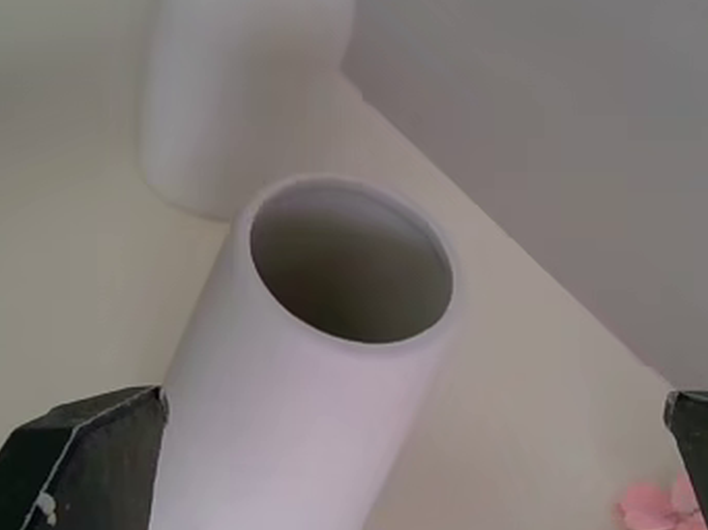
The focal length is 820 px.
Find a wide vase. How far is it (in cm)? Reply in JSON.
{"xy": [307, 384], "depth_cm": 19.3}
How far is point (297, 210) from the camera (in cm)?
21.4
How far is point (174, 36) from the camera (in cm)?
30.6
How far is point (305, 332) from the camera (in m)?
0.184
